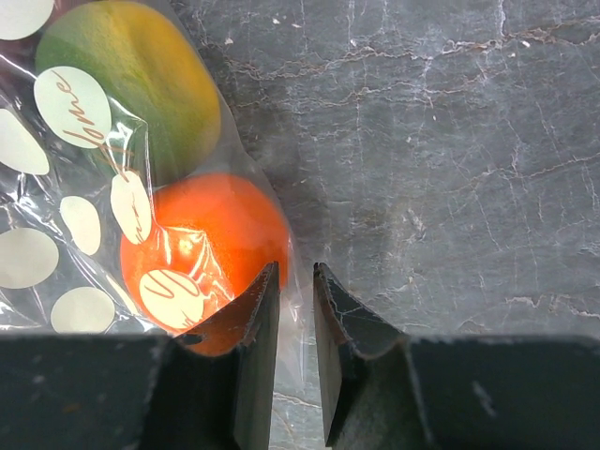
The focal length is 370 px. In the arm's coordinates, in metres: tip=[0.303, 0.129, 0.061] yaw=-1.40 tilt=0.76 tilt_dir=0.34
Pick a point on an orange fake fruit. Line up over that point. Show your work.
Orange fake fruit: pixel (219, 230)
Going straight down, the gripper lands at: (310, 243)
Offset right in the picture ≈ -0.027 m
Offset up in the picture ≈ 0.017 m
Picture right, in the arm's axes = (cos(yaw), sin(yaw)) = (cos(-1.40), sin(-1.40)) = (0.170, -0.985)
Picture up, in the arm's axes = (-sin(yaw), cos(yaw)) = (0.985, 0.170)
Move = offset right × picture right + offset up × picture up = -0.027 × (0.170, -0.985) + 0.017 × (0.985, 0.170) = (0.012, 0.029) m
Target = tip + move = (0.303, 0.129) + (0.012, 0.029) = (0.315, 0.158) m
Length of the move = √(0.012² + 0.029²) = 0.031 m
Lined up already (within 0.02 m)? 0.031 ≥ 0.02, so no
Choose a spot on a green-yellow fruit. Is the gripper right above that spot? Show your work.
Green-yellow fruit: pixel (124, 42)
Going straight down, the gripper lands at: (310, 243)
Offset right in the picture ≈ -0.056 m
Offset up in the picture ≈ 0.083 m
Picture right, in the arm's axes = (cos(yaw), sin(yaw)) = (cos(-1.40), sin(-1.40)) = (0.170, -0.985)
Picture up, in the arm's axes = (-sin(yaw), cos(yaw)) = (0.985, 0.170)
Move = offset right × picture right + offset up × picture up = -0.056 × (0.170, -0.985) + 0.083 × (0.985, 0.170) = (0.072, 0.069) m
Target = tip + move = (0.303, 0.129) + (0.072, 0.069) = (0.375, 0.198) m
Length of the move = √(0.072² + 0.069²) = 0.100 m
Lined up (within 0.02 m)? 0.100 ≥ 0.02, so no
